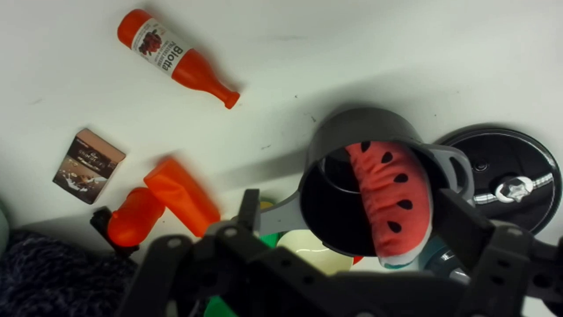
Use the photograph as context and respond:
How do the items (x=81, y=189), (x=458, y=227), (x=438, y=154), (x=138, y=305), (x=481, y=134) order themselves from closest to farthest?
1. (x=138, y=305)
2. (x=458, y=227)
3. (x=438, y=154)
4. (x=481, y=134)
5. (x=81, y=189)

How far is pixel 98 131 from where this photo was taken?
1.118 ft

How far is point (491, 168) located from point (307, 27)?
0.212 metres

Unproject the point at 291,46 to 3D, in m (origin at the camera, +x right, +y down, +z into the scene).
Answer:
(0.008, -0.098, 0.281)

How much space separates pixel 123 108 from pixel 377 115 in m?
0.246

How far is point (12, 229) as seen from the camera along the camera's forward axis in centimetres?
42.2

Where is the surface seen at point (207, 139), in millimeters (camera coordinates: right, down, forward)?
(-78, -20, 333)

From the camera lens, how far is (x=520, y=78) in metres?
0.276

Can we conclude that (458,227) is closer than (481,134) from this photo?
Yes

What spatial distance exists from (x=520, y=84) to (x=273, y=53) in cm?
21.5

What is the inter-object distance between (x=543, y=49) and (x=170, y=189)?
13.99 inches

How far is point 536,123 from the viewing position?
0.959ft

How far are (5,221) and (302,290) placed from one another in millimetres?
462

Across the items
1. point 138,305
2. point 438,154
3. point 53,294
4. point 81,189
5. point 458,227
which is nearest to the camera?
point 138,305

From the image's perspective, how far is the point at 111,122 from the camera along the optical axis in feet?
1.096

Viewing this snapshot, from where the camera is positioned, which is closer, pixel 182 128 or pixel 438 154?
pixel 438 154

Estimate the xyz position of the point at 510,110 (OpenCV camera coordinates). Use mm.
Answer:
(204, -44, 289)

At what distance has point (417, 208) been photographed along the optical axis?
0.250m

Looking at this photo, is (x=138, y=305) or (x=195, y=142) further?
(x=195, y=142)

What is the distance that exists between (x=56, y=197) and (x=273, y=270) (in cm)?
40.7

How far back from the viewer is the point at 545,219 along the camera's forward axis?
0.977 ft

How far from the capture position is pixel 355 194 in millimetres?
335

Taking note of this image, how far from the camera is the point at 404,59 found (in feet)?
0.909
